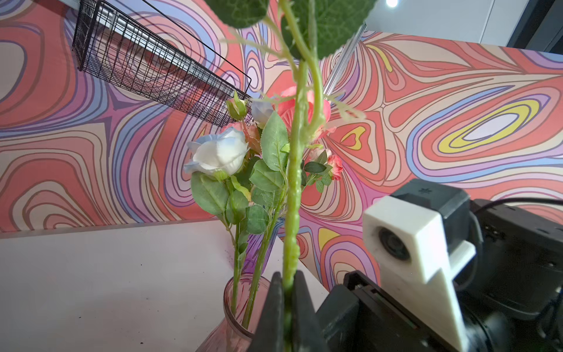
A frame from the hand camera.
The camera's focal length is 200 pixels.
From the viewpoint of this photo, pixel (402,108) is 72.8 cm away.
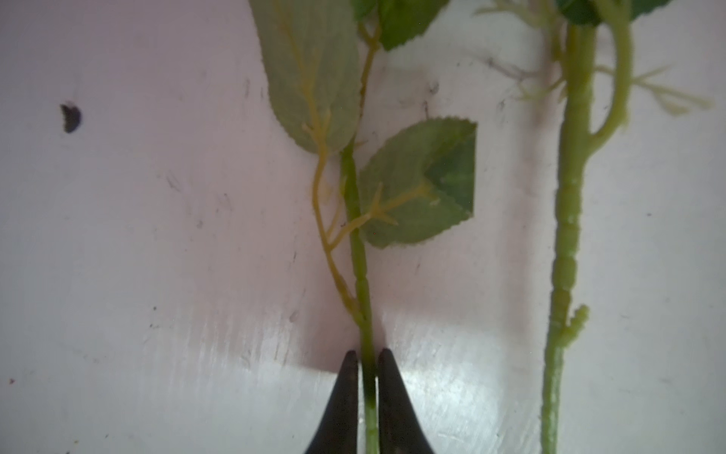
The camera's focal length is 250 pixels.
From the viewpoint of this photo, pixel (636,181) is 8.6 cm away.
